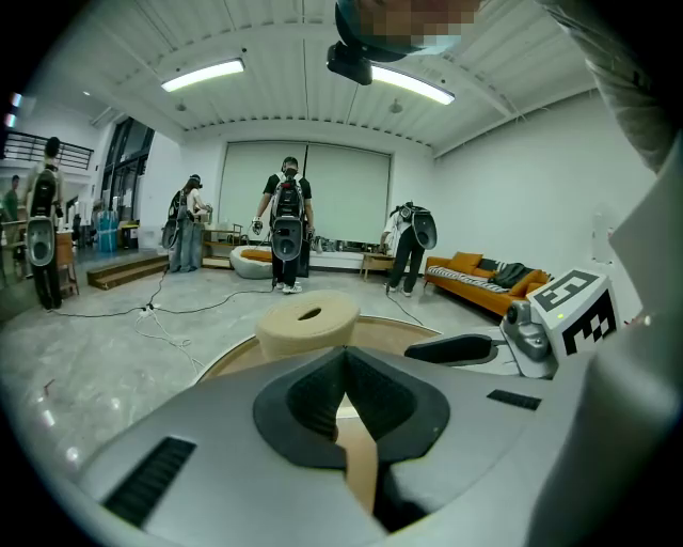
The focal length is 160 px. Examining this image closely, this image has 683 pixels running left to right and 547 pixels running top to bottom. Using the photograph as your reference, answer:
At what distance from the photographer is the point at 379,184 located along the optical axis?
12.424 feet

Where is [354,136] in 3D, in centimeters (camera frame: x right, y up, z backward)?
(28.5, 331.8, -326.0)

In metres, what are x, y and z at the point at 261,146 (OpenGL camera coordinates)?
(-2.078, 3.182, -3.246)

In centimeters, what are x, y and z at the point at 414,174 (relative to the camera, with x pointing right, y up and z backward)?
(183.8, 248.7, -357.9)

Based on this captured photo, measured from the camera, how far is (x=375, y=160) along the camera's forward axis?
3660mm

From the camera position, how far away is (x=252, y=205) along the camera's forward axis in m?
3.497

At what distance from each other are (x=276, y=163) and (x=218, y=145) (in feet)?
5.703

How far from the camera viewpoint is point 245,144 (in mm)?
3160

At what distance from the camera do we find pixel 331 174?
3614 mm

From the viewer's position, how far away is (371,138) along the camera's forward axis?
10.860ft

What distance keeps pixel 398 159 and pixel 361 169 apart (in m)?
0.992

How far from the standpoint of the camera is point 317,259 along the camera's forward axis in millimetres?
3515

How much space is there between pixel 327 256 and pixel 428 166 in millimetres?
3663

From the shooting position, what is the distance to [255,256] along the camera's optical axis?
292.7 centimetres

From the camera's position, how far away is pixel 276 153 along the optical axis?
10.938ft
